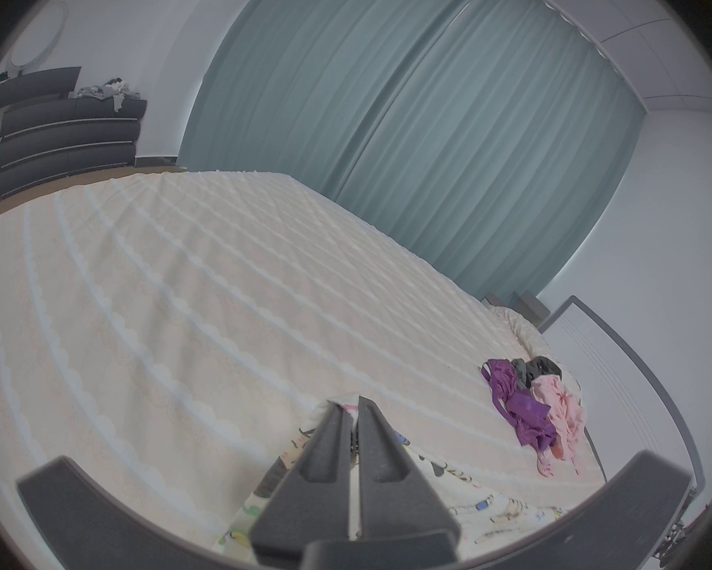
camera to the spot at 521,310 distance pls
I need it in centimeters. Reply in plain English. Along the camera's viewing axis, the spot at 521,310 is 135.5 centimeters out.
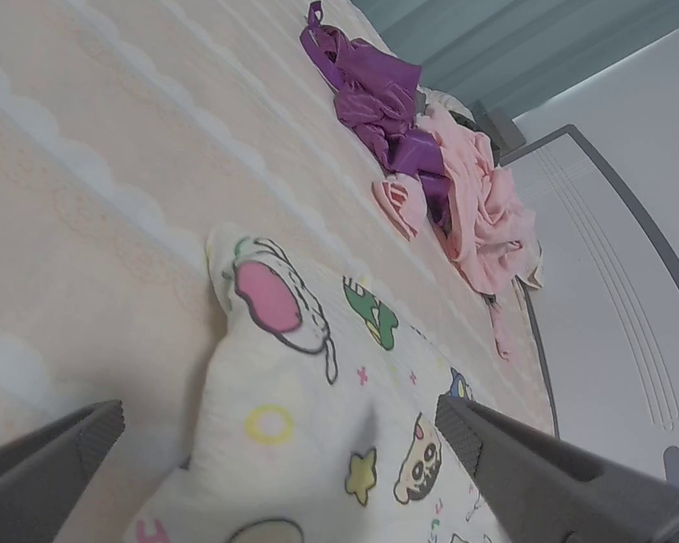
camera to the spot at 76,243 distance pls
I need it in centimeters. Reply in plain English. Along the camera's viewing axis, the spot at 76,243 is 9.1 centimeters out.
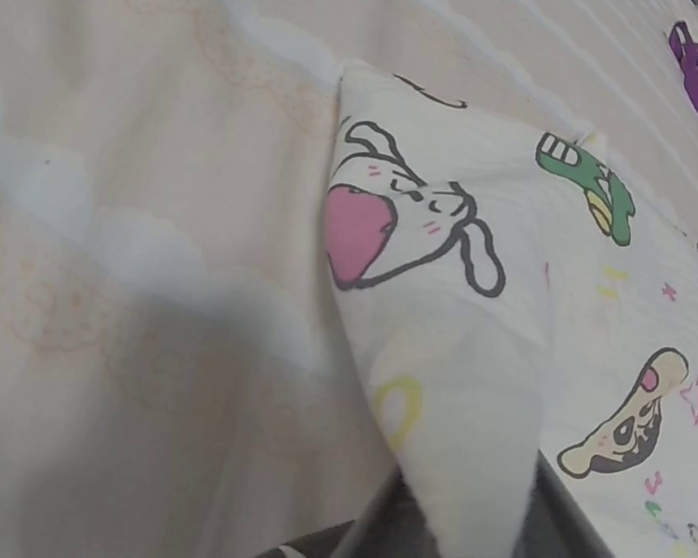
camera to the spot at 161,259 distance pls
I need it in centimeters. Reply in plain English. Along the camera's viewing axis, the spot at 161,259 is 8.8 centimeters out.
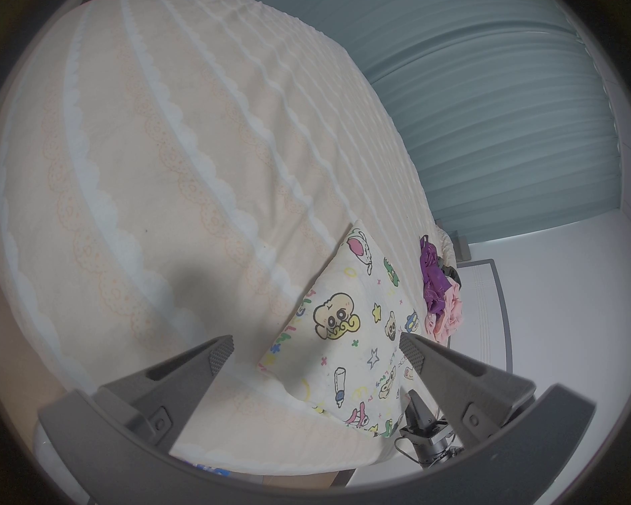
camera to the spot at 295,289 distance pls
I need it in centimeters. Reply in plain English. Along the camera's viewing axis, the spot at 295,289 is 14.9 centimeters out.
